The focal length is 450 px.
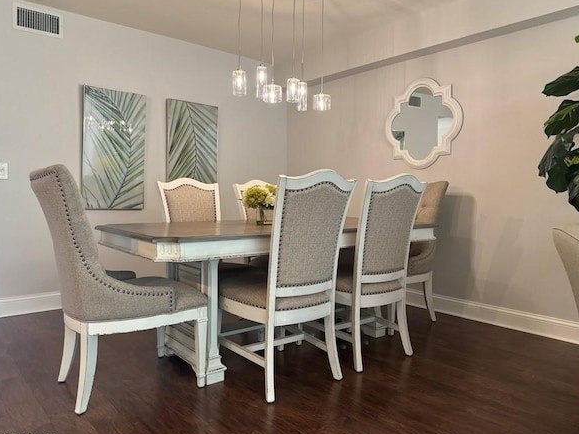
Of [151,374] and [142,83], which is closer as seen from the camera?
[151,374]

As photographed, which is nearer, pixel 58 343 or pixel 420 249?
pixel 58 343

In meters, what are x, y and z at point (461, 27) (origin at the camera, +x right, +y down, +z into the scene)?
(1.33, -1.46, 3.43)

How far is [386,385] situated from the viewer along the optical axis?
2.24 metres

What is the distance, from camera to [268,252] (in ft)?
7.38

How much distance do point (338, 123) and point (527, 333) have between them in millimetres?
2694

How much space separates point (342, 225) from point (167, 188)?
154 centimetres

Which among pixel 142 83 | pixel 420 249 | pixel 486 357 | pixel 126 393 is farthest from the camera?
pixel 142 83

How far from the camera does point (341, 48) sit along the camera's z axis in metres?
4.42

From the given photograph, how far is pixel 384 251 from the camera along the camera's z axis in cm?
253

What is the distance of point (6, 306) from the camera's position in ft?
11.7

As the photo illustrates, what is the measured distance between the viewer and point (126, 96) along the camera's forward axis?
4104 mm

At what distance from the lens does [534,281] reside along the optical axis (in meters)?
3.21

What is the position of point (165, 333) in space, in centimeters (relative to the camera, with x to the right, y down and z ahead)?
(-71, 67, 259)

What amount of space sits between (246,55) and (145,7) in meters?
1.36

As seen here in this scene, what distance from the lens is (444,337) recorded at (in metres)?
3.05

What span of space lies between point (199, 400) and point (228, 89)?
139 inches

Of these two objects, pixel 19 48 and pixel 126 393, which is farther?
pixel 19 48

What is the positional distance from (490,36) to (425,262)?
1812 millimetres

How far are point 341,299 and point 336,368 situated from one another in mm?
406

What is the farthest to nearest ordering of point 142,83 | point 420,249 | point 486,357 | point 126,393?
point 142,83 → point 420,249 → point 486,357 → point 126,393

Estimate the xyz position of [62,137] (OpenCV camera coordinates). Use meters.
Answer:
(-1.90, -0.67, 3.80)

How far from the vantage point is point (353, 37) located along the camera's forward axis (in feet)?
14.1
